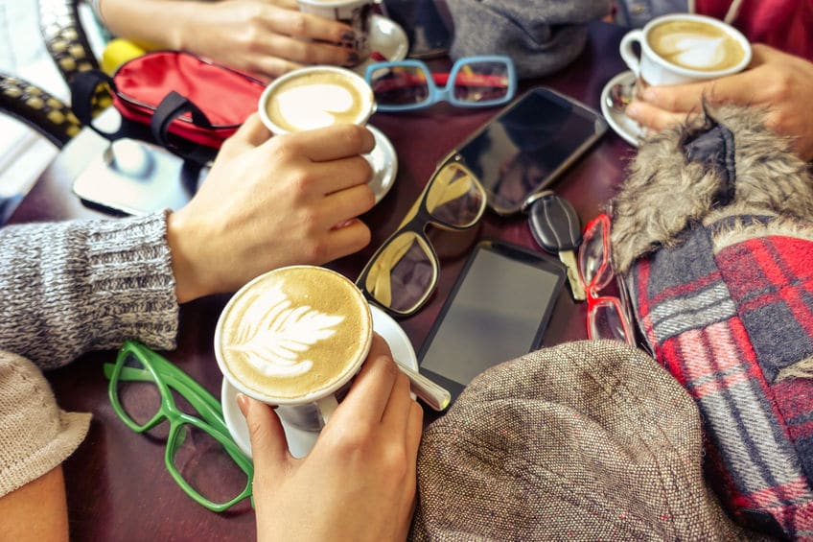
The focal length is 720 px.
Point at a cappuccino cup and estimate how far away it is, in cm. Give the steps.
Location: (295, 341)
Edges: (265, 402), (330, 270)
Size in the image = sqrt((330 - 265)**2 + (402 - 270)**2) = 147 px
True size ~ 9.7 cm
Distance from the camera = focal length * true size / size in the image = 720 * 9.7 / 147 = 47.5 cm
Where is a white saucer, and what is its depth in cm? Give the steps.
Location: (301, 435)
Edges: (234, 437), (405, 336)
Size in the image = sqrt((405 - 234)**2 + (437 - 336)**2) = 199 px
True size ~ 14.4 cm
Distance from the camera = focal length * true size / size in the image = 720 * 14.4 / 199 = 52.1 cm
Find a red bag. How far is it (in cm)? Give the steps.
Location: (173, 101)
Edges: (71, 91), (255, 108)
Size in the image = sqrt((255 - 71)**2 + (108 - 91)**2) = 185 px
True size ~ 17.6 cm
Distance from the camera = focal length * true size / size in the image = 720 * 17.6 / 185 = 68.5 cm
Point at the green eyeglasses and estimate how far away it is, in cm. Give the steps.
Location: (187, 433)
Edges: (120, 350), (241, 500)
Size in the image = sqrt((241 - 120)**2 + (500 - 350)**2) = 193 px
True size ~ 14.2 cm
Distance from the camera = focal length * true size / size in the image = 720 * 14.2 / 193 = 53.0 cm
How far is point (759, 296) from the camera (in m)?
0.45
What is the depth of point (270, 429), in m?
0.46
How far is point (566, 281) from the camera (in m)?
0.60
